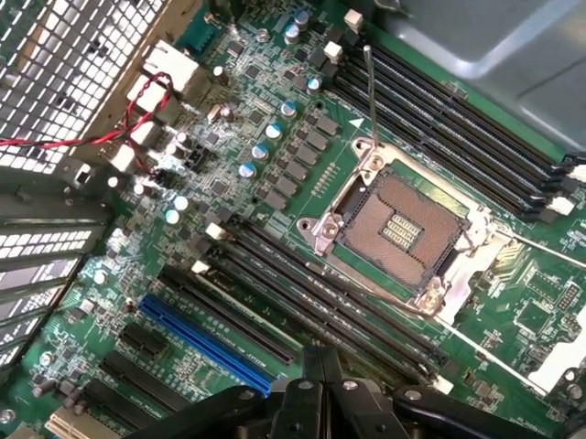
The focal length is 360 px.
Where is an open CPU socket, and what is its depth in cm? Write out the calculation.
Position in the image: (401, 225)
Edges: (357, 200), (443, 261)
Size in pixels = √((443 − 357)² + (261 − 200)²) = 105 px
True size ≈ 6.0 cm
Depth = focal length × true size ÷ size in pixels = 360 × 6.0 ÷ 105 = 20.6 cm
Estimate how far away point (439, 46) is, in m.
0.198
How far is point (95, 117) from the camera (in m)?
0.175
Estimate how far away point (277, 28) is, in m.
0.209
